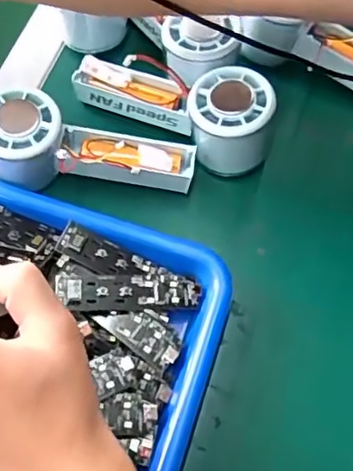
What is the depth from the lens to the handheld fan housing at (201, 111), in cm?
42.1
